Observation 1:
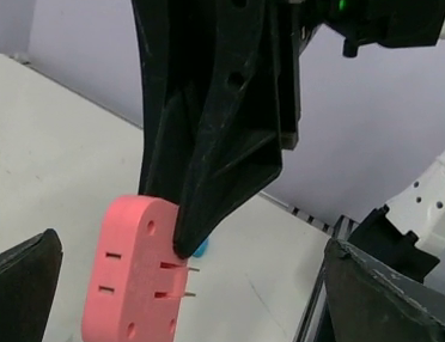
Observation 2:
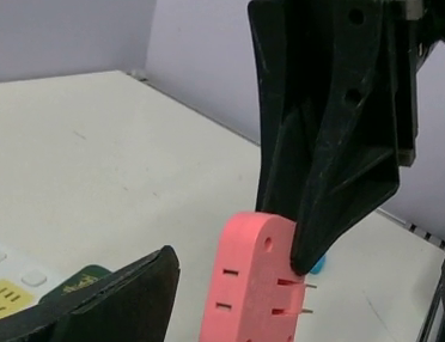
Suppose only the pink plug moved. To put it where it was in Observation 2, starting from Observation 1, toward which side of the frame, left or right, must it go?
right
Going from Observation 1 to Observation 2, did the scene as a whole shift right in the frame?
yes
